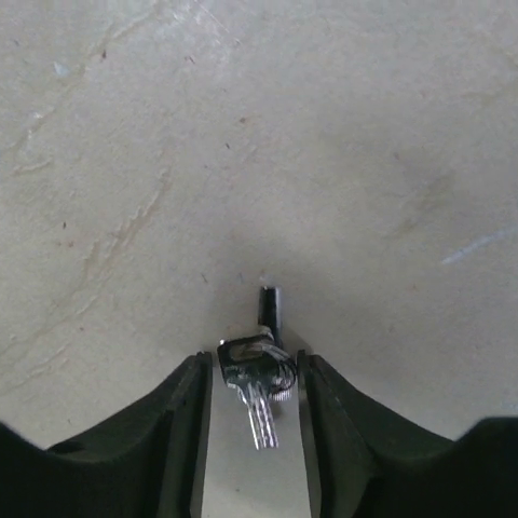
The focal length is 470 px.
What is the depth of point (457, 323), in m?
0.143
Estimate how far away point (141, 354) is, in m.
0.159
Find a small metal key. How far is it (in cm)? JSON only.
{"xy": [255, 360], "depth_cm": 14.8}
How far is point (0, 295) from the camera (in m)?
0.158
